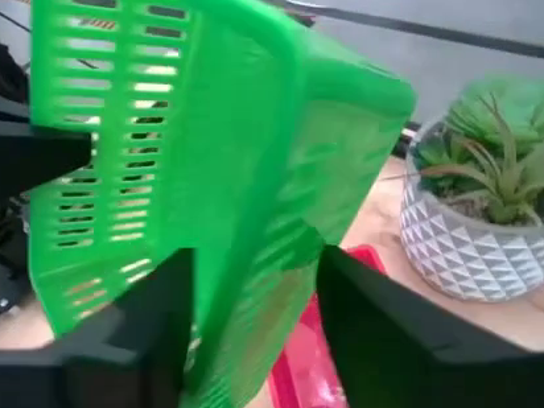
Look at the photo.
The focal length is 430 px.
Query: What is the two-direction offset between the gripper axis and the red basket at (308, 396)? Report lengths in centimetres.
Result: The gripper should go 7.0 centimetres right and 24.0 centimetres down.
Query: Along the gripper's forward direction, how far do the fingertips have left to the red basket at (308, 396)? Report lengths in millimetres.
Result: 187 millimetres or so.
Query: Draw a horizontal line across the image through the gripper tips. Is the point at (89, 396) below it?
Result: Yes.
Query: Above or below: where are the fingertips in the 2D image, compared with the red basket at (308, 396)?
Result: The fingertips appear above the red basket at (308, 396) in the 2D image.
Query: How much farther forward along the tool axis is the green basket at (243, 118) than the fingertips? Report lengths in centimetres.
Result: About 6.1 centimetres.
